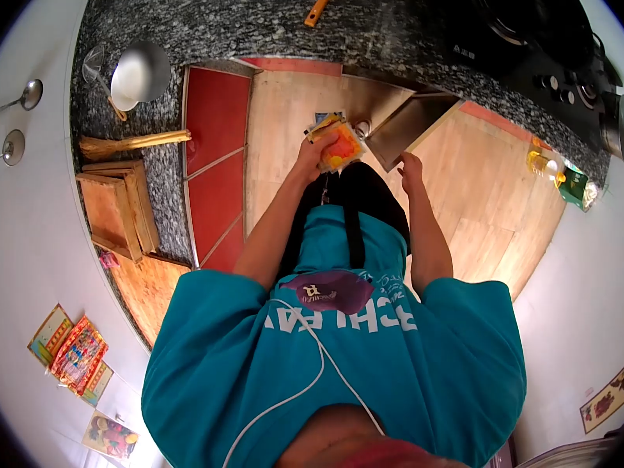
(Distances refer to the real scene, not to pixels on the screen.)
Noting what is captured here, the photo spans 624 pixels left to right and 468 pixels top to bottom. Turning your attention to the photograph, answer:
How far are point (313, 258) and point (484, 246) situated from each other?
1530 millimetres

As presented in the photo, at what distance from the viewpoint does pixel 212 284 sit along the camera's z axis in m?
0.33

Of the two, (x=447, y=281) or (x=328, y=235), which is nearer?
(x=447, y=281)

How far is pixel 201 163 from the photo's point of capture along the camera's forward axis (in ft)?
4.30

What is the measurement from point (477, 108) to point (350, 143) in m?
1.07

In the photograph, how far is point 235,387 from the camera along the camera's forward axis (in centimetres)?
18.3

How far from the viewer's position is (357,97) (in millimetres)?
1072

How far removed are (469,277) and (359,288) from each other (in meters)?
1.65

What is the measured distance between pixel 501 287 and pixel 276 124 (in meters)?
1.21

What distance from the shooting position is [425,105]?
93.0cm

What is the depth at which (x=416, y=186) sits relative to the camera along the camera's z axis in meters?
0.52

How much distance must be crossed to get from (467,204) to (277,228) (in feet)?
4.42

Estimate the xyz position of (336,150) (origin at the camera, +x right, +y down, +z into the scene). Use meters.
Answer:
(0.052, -0.180, 0.490)

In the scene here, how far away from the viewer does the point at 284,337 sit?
25.2 cm

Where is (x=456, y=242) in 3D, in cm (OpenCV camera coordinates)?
(96.8, 6.2, 140.0)

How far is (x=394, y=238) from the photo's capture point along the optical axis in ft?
1.68

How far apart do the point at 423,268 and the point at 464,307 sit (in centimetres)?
14.0

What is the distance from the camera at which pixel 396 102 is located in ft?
3.42

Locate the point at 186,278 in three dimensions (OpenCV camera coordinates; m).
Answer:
(-0.202, 0.072, 0.342)
